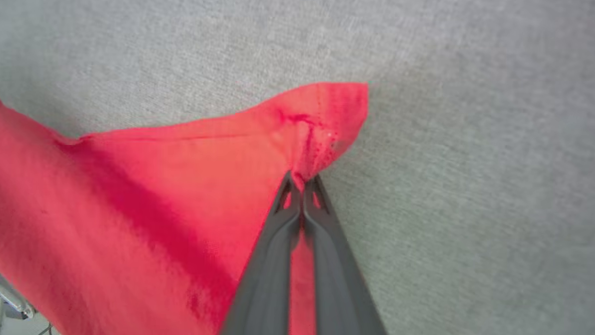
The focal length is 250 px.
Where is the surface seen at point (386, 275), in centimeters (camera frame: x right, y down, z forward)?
(4.7, 5.6, 12.8)

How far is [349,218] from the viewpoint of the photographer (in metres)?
0.130

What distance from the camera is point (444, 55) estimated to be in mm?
116

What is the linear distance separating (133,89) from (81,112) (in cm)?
5.3

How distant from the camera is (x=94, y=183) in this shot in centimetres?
16.3

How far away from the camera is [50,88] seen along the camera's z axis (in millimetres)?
184

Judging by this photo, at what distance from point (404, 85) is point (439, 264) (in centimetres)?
9.1

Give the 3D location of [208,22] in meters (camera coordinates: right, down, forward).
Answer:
(-0.055, -0.089, 0.146)

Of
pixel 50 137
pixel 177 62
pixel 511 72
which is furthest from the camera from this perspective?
pixel 50 137

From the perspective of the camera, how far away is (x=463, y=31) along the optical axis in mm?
114

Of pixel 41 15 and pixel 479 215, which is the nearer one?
pixel 479 215

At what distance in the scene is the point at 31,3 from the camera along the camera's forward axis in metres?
0.189

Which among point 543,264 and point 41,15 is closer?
point 543,264

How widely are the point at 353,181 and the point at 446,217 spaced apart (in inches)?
1.87

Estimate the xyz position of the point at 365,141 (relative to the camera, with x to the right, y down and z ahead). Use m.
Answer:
(0.035, -0.014, 0.126)

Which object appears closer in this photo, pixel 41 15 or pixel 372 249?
pixel 372 249

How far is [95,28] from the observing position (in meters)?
0.169

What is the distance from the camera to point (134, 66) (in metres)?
0.161

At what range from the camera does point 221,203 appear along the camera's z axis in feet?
0.473

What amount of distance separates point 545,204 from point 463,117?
0.055m

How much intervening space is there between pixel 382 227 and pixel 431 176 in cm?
3.5

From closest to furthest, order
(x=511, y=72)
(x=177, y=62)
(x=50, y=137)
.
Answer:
(x=511, y=72), (x=177, y=62), (x=50, y=137)

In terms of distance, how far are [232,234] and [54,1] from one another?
23.5cm
